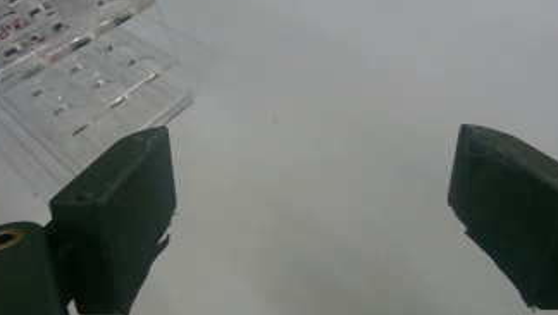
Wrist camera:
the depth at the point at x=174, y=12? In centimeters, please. 30.2 centimeters
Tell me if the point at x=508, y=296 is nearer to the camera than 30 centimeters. yes
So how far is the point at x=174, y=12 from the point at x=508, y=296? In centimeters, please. 29.1 centimeters
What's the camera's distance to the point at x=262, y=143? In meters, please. 0.210 meters
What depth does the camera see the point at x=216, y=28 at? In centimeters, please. 28.3 centimeters
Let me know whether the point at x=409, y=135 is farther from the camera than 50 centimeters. no
